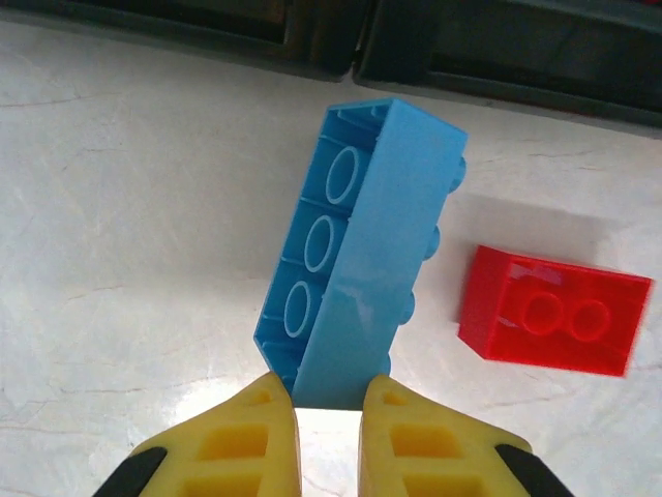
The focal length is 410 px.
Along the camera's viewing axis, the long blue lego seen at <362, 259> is 3.0in out.
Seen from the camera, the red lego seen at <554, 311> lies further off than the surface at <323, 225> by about 1.3in.
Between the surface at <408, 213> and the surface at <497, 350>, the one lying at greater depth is the surface at <497, 350>.
